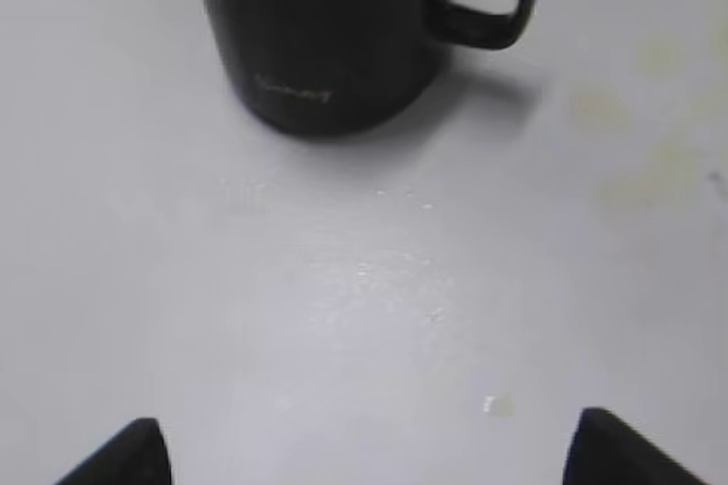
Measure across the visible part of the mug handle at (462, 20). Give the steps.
True span ≈ 3.3 cm
Endpoints: (426, 20), (527, 20)
Span in the image = 527 - 426 = 101 px
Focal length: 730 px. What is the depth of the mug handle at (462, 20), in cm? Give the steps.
Depth = focal length · true span / span in the image = 730 · 3.3 / 101 = 23.9 cm
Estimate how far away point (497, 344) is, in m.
0.247
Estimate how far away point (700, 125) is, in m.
0.263
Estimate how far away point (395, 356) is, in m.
0.248
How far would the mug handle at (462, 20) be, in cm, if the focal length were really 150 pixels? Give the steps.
Depth = focal length · true span / span in the image = 150 · 3.3 / 101 = 4.9 cm
